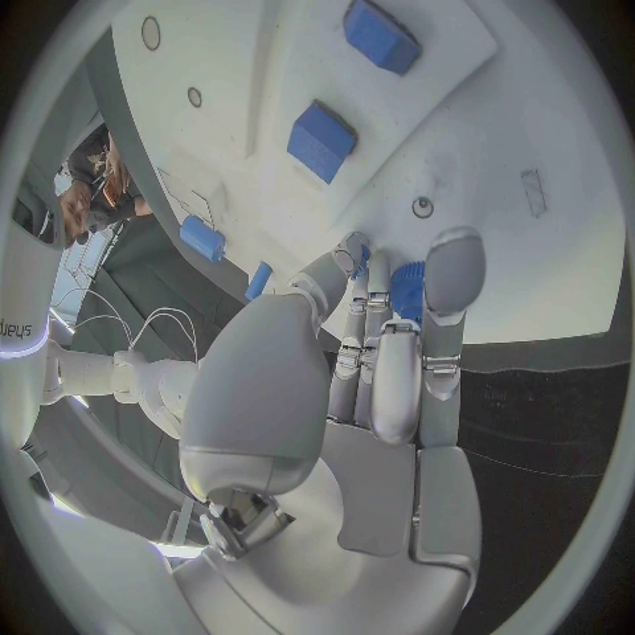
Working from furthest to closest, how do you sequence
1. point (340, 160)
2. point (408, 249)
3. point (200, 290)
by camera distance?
1. point (200, 290)
2. point (408, 249)
3. point (340, 160)

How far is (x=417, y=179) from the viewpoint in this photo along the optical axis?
2.60 inches

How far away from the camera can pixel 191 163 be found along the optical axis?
4.35 inches

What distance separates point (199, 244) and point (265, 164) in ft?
0.567

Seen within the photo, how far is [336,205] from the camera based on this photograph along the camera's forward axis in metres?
0.097

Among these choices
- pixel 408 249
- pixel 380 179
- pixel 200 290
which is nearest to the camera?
pixel 380 179

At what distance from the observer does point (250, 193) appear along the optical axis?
0.409 feet

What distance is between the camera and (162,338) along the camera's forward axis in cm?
99.8

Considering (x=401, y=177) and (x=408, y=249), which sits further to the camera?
(x=408, y=249)

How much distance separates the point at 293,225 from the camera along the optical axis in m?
0.133

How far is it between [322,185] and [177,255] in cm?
163.9

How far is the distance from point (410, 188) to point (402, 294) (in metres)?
0.058

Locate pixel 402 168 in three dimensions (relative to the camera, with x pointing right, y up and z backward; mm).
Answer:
(38, 55, -66)

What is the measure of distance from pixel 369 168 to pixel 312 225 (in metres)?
0.061

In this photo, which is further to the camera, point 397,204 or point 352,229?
point 352,229

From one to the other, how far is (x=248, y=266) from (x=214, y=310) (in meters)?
1.174

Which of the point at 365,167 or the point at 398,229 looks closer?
the point at 365,167

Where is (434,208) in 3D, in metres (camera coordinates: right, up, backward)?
(0.057, 0.044, -0.073)

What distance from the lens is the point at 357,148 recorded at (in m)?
0.063

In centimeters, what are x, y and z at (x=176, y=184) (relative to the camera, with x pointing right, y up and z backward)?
(-13.6, 10.2, -11.9)

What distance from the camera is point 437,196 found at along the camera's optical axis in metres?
0.067

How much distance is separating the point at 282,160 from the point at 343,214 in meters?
0.045

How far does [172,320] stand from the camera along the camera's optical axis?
3.450ft
